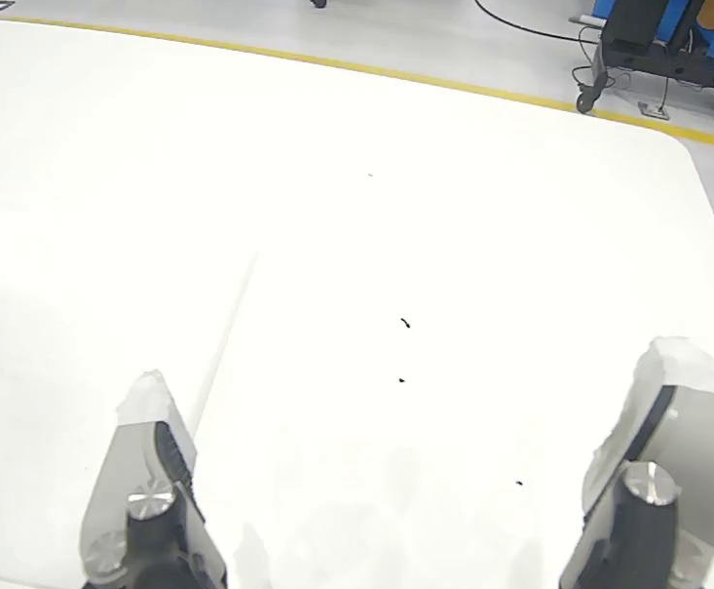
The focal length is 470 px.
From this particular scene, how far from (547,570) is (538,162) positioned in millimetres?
287

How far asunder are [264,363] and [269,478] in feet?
0.196

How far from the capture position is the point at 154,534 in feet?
0.249

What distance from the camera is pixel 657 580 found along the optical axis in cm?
6.3

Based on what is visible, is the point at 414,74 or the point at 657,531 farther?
the point at 414,74

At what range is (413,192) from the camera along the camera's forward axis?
0.330 m

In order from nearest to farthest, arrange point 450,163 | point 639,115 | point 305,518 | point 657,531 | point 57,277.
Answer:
point 657,531
point 305,518
point 57,277
point 450,163
point 639,115

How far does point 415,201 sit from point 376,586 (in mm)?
235

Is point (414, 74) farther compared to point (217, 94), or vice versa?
point (414, 74)

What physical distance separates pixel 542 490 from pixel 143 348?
20.8 cm

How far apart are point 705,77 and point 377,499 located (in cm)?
242.7

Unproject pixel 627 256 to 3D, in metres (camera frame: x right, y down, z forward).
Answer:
(0.180, -0.027, 0.305)

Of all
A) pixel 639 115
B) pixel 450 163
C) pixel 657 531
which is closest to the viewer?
pixel 657 531

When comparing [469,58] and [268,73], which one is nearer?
[268,73]

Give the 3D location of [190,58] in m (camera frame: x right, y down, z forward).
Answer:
(-0.143, -0.205, 0.424)

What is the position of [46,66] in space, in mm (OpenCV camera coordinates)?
(-263, -194, 410)

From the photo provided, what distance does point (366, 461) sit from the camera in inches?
8.29

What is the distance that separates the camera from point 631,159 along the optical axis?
372 millimetres

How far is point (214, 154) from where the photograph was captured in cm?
34.1

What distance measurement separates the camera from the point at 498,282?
28.4 centimetres

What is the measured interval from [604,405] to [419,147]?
22.6cm

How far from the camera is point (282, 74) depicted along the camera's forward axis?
414 mm

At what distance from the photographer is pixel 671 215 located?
13.07 inches
